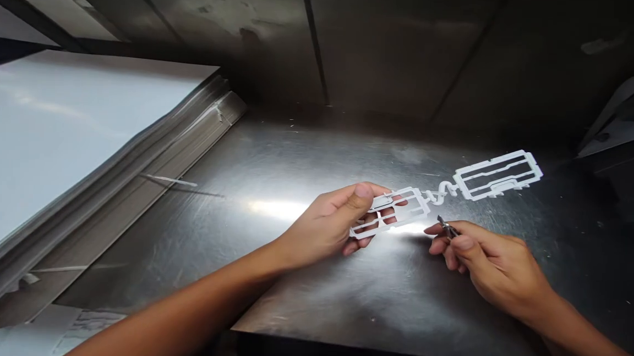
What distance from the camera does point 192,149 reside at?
1.256ft

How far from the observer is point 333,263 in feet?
0.810

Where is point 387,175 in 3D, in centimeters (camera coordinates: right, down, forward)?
(13.1, -0.7, 30.8)

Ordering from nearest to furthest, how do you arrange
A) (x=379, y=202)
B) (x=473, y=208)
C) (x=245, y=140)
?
(x=379, y=202)
(x=473, y=208)
(x=245, y=140)

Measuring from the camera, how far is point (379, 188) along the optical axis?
0.558 ft

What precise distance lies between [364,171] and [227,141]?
0.296 meters

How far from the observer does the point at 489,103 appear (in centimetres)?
31.6

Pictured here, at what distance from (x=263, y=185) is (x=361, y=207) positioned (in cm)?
23.4

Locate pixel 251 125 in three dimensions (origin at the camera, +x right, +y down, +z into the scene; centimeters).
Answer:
(-13.4, -15.0, 44.0)

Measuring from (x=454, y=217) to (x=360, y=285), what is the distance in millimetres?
201

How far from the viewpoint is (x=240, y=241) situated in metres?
0.296

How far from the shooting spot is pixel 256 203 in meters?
0.326

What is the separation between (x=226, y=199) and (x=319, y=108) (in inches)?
12.70

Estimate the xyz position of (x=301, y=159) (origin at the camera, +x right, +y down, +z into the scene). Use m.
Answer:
(-0.026, -0.048, 0.363)

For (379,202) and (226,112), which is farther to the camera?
(226,112)

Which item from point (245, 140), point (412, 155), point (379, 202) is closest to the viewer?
point (379, 202)

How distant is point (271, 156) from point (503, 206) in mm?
455

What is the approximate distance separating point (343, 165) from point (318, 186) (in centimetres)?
7.3

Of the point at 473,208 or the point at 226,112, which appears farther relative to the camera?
the point at 226,112

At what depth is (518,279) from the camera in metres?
0.106

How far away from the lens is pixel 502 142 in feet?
0.980

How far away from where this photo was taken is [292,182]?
1.102ft
